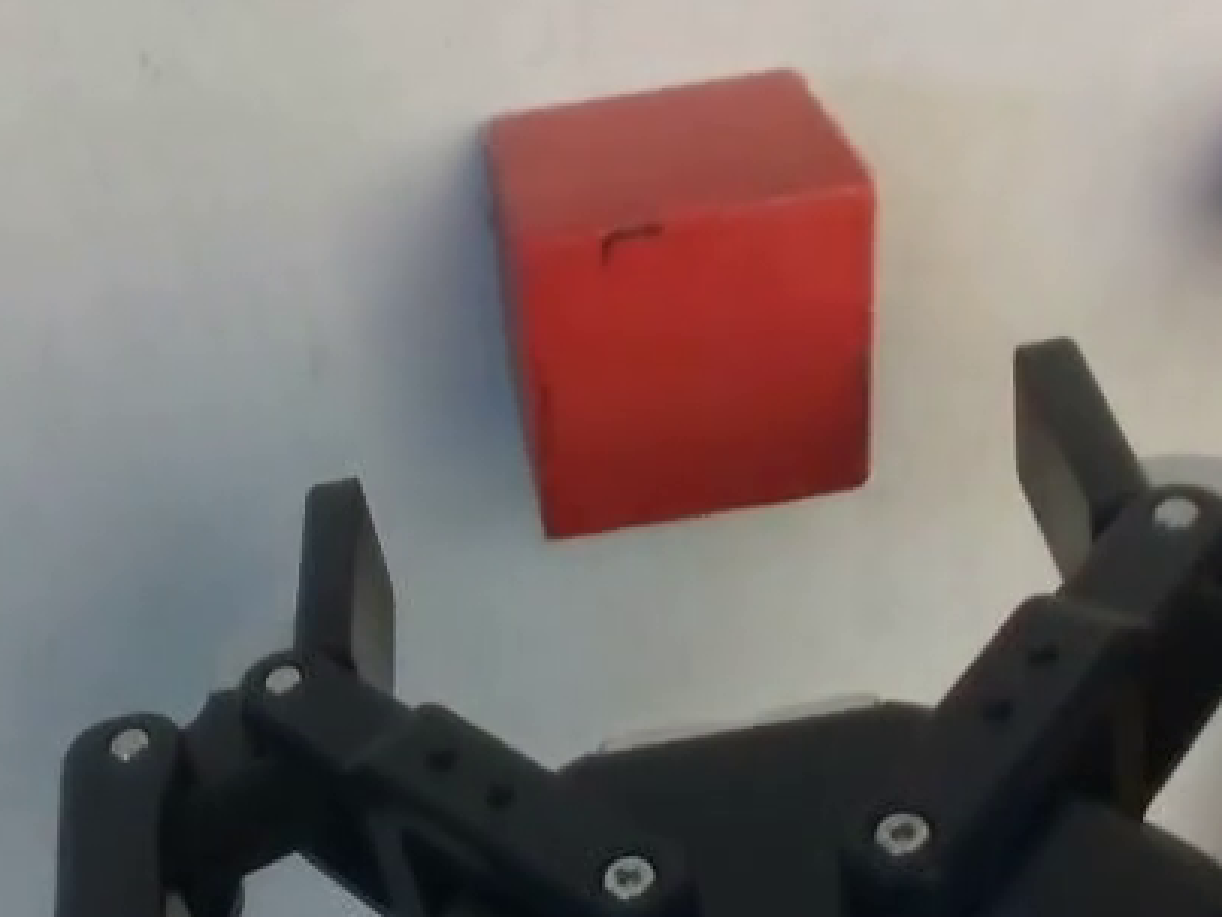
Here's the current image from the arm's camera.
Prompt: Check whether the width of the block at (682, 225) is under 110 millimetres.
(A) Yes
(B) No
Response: A

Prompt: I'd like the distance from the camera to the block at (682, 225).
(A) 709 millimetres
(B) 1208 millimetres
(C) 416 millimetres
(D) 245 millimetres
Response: D

